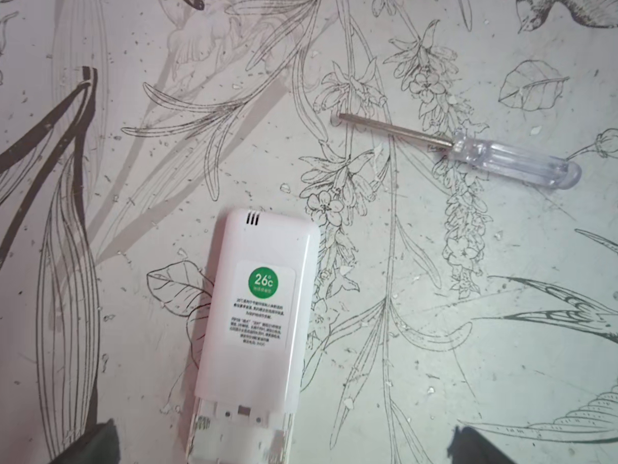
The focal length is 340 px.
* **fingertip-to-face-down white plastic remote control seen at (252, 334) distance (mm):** 86
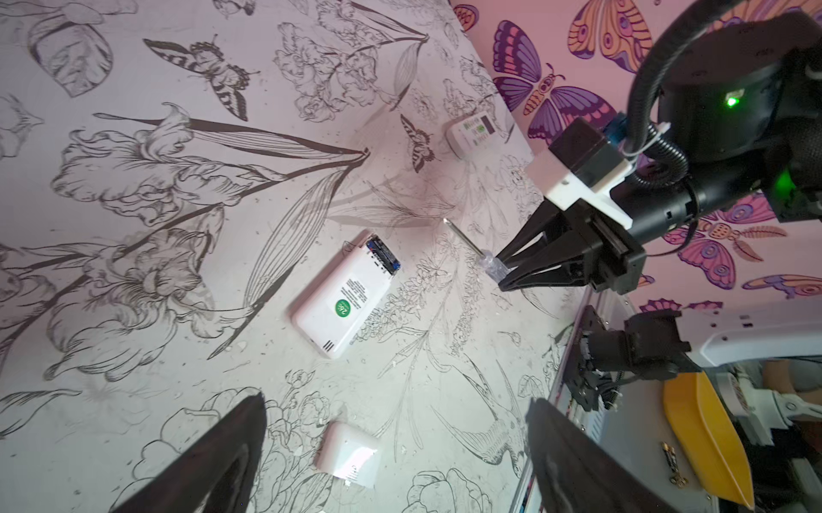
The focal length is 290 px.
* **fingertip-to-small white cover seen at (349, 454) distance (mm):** 189
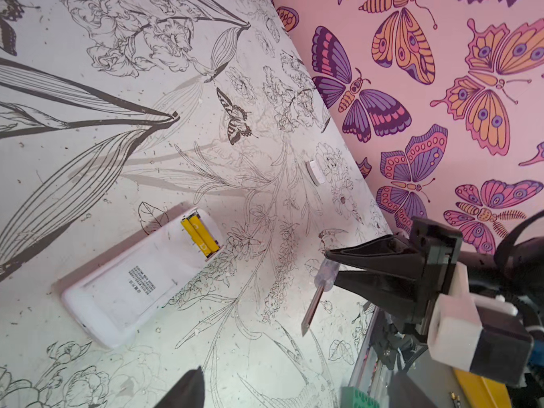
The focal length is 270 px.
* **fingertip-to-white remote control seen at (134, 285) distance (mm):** 190
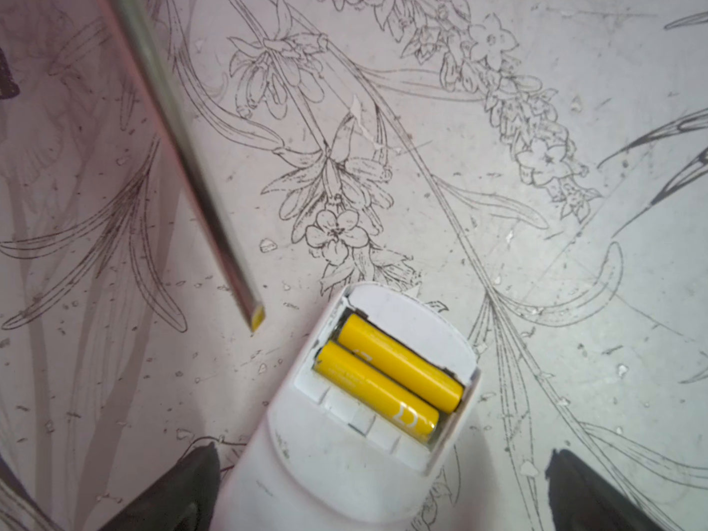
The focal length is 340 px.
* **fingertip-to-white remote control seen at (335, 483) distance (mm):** 17
